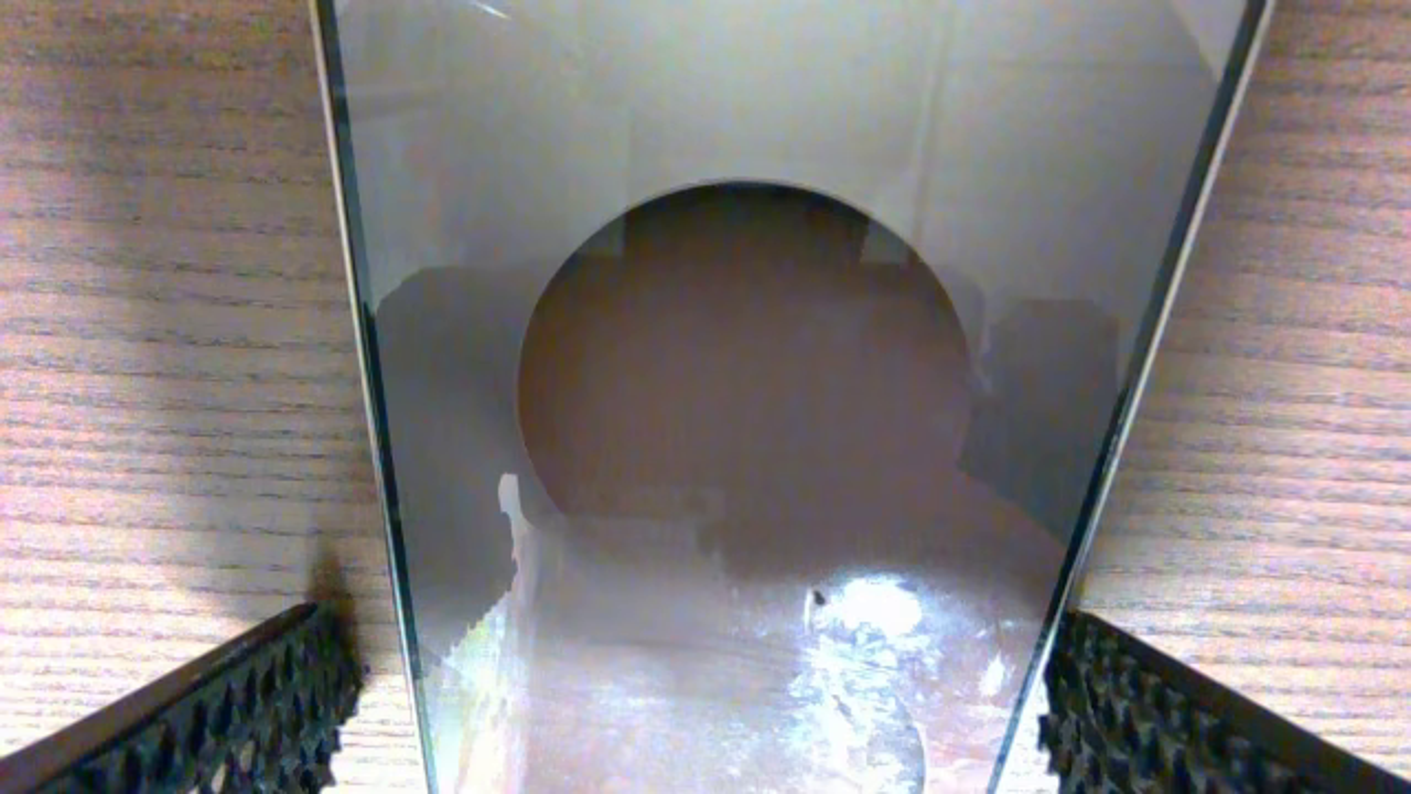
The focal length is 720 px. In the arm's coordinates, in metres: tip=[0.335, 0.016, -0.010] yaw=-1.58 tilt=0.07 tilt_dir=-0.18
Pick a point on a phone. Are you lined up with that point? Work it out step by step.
Phone: at (766, 241)
Where the gripper would land: (703, 651)
Gap right in the picture ≈ 0.007 m
Gap up in the picture ≈ 0.054 m
Picture right, in the arm's axes = (cos(yaw), sin(yaw)) = (cos(-1.58), sin(-1.58)) = (-0.009, -1.000)
Picture up, in the arm's axes = (-sin(yaw), cos(yaw)) = (1.000, -0.009)
Move = gap right × picture right + gap up × picture up = 0.007 × (-0.009, -1.000) + 0.054 × (1.000, -0.009) = (0.054, -0.007) m
New position = tip + move = (0.335, 0.016) + (0.054, -0.007) = (0.389, 0.009) m
Length of the move = √(0.054² + (-0.007)²) = 0.054 m
Lined up (within 0.02 m)? 0.054 ≥ 0.02, so no
